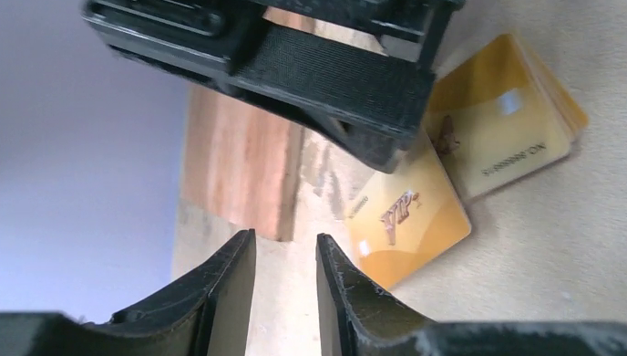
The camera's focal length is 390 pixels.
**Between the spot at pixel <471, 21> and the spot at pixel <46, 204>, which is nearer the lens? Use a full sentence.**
Out of the spot at pixel <46, 204> and the spot at pixel <471, 21>, closest to the camera is the spot at pixel <471, 21>.

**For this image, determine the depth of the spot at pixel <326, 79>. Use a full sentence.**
The spot at pixel <326, 79> has a depth from the camera of 10.8 centimetres.

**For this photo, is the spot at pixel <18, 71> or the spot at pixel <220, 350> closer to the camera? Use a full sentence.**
Between the spot at pixel <18, 71> and the spot at pixel <220, 350>, the one closer to the camera is the spot at pixel <220, 350>.

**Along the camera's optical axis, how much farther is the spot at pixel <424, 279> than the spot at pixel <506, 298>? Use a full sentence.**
The offset in depth of the spot at pixel <424, 279> relative to the spot at pixel <506, 298> is 3.2 centimetres.

